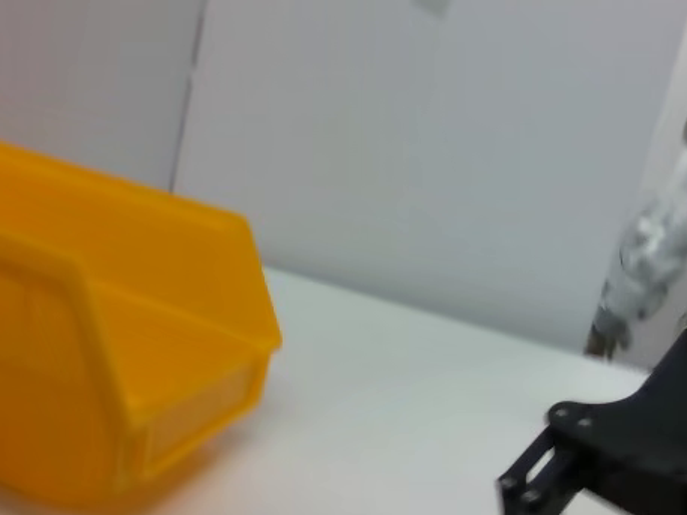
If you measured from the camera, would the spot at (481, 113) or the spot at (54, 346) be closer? The nearer one is the spot at (54, 346).
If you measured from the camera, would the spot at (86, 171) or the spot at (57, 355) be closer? The nearer one is the spot at (57, 355).
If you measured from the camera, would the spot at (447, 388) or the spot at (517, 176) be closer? The nearer one is the spot at (447, 388).
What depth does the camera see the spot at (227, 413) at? Approximately 45.0 cm.
